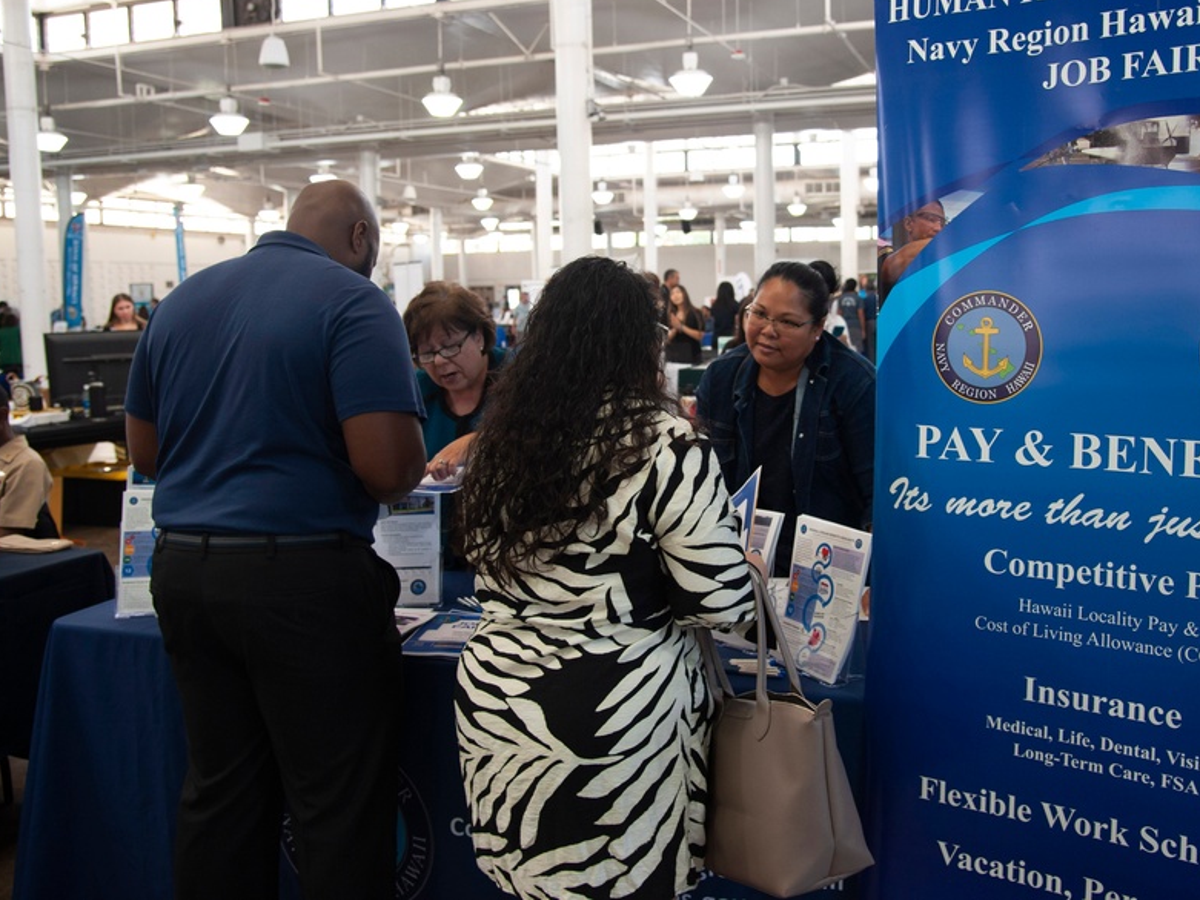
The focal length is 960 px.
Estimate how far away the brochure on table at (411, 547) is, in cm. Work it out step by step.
Edges: (418, 489), (417, 607)
True size ≈ 26.2 cm
Apparent size = √((418 - 417)² + (607 - 489)²) = 118 px
Distance = focal length × true size / apparent size = 960 × 26.2 / 118 = 213.2 cm
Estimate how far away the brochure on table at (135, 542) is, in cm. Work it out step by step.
Edges: (130, 466), (129, 618)
True size ≈ 33.1 cm
Apparent size = √((130 - 129)² + (618 - 466)²) = 152 px
Distance = focal length × true size / apparent size = 960 × 33.1 / 152 = 209.1 cm
